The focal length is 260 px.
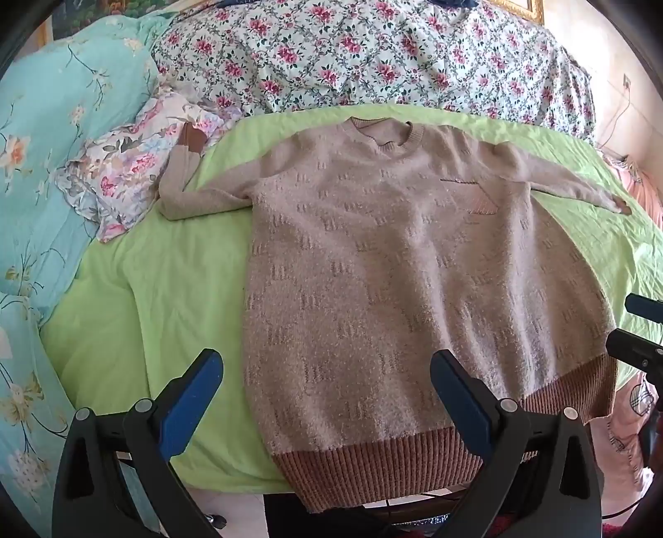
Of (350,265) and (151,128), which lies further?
(151,128)

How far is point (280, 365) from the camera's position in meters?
0.222

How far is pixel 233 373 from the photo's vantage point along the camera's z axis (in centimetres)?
22.4

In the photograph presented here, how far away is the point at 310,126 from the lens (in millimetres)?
494

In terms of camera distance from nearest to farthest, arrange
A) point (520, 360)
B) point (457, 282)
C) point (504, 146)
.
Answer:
point (520, 360) → point (457, 282) → point (504, 146)

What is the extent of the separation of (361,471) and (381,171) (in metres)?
0.406

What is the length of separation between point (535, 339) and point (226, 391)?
32.9 cm

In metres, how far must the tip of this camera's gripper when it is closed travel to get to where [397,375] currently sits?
0.111

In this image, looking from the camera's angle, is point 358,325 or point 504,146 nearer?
point 358,325

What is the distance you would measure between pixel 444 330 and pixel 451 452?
0.117 metres

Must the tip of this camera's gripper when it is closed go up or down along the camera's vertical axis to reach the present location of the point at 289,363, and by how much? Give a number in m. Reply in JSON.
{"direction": "down", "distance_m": 0.043}

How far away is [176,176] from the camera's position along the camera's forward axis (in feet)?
1.331

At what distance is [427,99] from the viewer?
1.696 feet

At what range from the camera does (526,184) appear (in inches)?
12.87

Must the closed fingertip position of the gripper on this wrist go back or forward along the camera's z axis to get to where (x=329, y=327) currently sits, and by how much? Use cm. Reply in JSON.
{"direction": "forward", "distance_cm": 10.8}

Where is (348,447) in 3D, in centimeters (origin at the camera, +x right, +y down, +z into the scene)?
(1.9, 14.1, 18.0)

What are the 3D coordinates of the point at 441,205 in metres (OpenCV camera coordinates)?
(0.171, -0.106, 0.340)

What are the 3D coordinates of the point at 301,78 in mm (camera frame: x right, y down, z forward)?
(-58, -476, 471)

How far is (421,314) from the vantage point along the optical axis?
0.760 ft

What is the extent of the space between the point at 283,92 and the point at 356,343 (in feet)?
2.022

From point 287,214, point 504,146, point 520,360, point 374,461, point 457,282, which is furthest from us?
point 504,146

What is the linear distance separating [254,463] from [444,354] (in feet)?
0.637

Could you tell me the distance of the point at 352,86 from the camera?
50.8cm

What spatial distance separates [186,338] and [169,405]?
0.216 m

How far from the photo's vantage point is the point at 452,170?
0.393 meters

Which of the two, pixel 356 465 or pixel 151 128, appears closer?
pixel 356 465

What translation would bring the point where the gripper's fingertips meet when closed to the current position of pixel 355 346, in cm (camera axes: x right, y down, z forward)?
(2.7, 2.7, 9.4)
